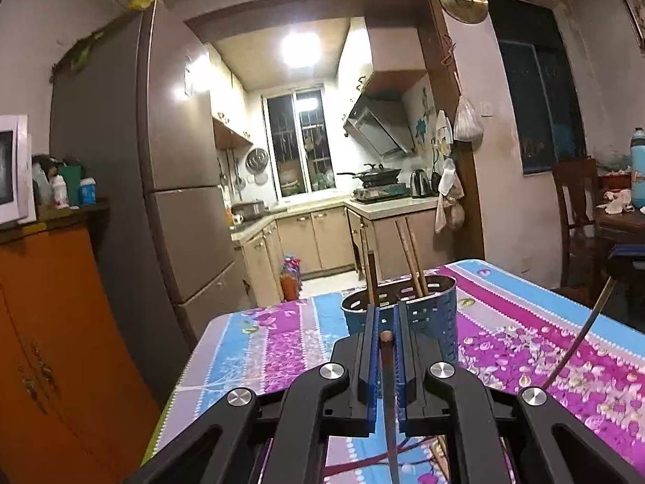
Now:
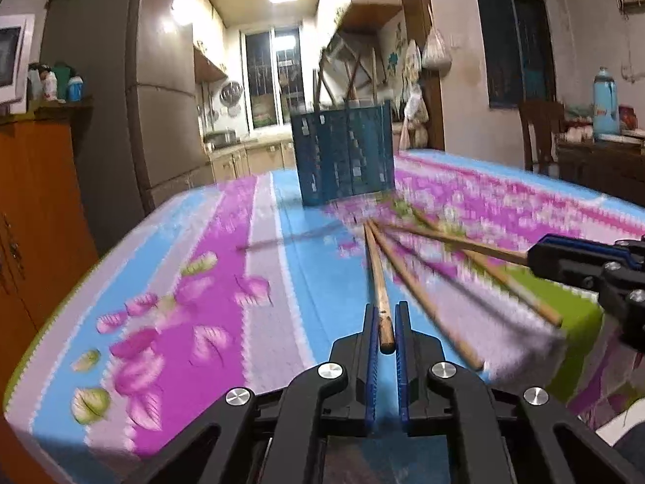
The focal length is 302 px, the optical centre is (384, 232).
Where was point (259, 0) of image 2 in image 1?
[277, 64]
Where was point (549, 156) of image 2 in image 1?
[585, 217]
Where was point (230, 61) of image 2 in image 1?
[253, 127]
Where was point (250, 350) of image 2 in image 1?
out of view
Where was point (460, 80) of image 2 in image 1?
[493, 150]
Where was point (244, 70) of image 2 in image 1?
[269, 136]
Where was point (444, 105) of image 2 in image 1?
[479, 180]
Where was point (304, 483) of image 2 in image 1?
on the gripper
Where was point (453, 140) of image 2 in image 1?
[490, 215]
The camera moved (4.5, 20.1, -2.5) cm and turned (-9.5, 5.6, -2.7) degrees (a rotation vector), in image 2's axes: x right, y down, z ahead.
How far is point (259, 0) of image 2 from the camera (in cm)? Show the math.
Same point in image 1: (277, 64)
Lens distortion: too large to triangulate
Estimated depth ≈ 221.6 cm
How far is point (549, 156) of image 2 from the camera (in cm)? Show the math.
Same point in image 1: (585, 217)
Lens distortion: too large to triangulate
Estimated depth ≈ 190.6 cm
